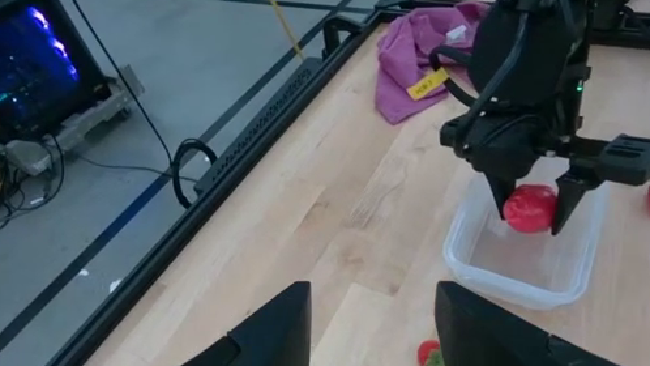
Looking at this photo, what's the depth of the red fruit @ (531,201)? In meters, please. Number only.
=> 0.380
State the lateral offset of the red fruit @ (531,201) with respect to the gripper tips. In meters, please. Number only. Positive means right.
=> 0.163
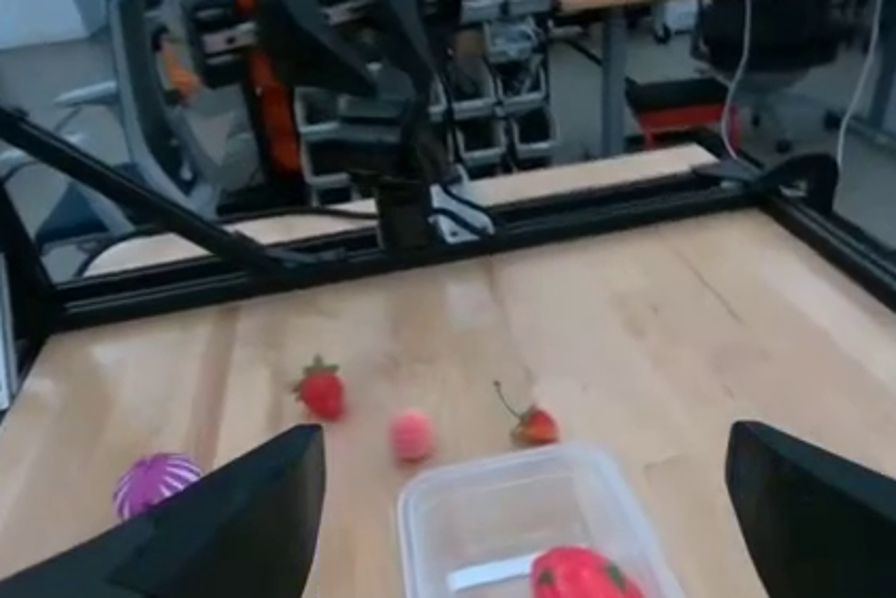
Looking at this photo, what's the depth of the smooth red toy strawberry @ (320,390)? In meters, please. Number only.
=> 0.503
State the lateral offset of the smooth red toy strawberry @ (320,390) with respect to the gripper tips. In meters, please. Number only. Positive means right.
=> -0.112
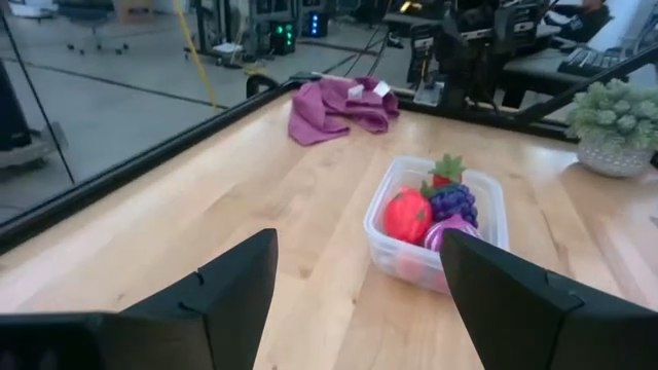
Looking at this photo, what's the depth of the box @ (409,262)? In meters, please. Number only.
=> 0.278
State the lateral offset of the dark purple spiky fruit @ (453,199) with respect to the gripper tips. In meters, please. Number only. Positive means right.
=> 0.111
